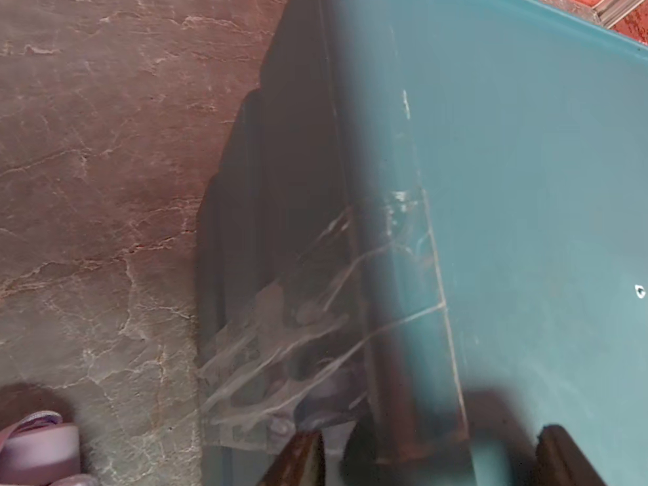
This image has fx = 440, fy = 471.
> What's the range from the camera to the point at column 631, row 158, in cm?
14.4 cm
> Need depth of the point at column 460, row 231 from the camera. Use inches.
4.0 in
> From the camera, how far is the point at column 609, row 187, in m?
0.134 m
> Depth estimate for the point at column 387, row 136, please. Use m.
0.097 m
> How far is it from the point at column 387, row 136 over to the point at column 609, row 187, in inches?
3.6 in
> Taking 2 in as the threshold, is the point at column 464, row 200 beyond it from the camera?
yes
